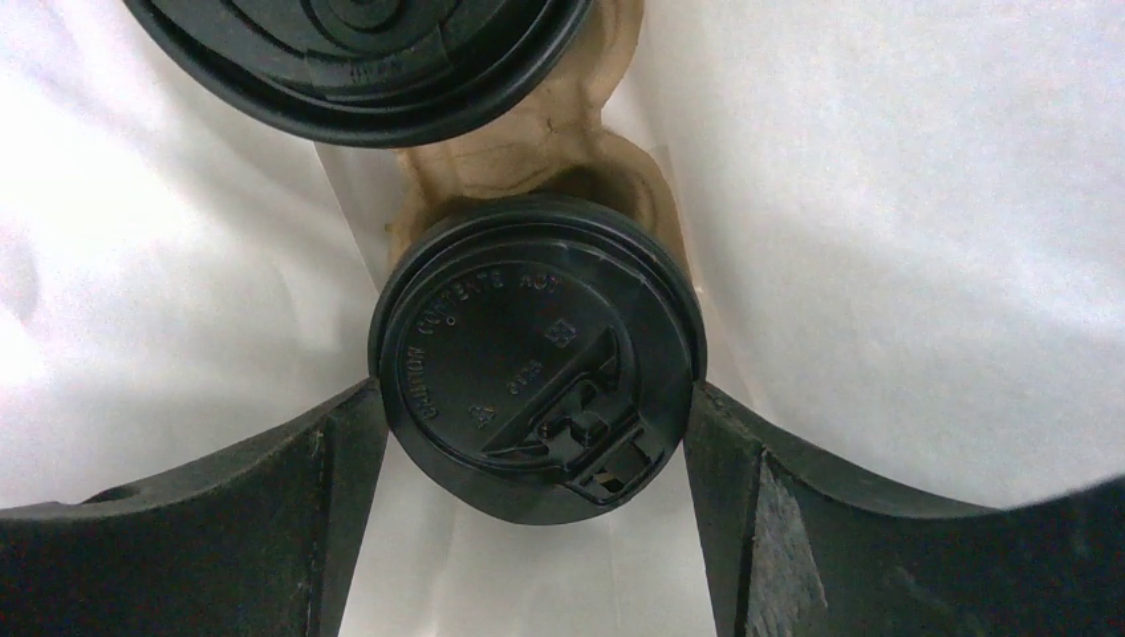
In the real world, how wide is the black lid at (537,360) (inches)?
3.2 in
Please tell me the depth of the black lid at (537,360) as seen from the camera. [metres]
0.140 m
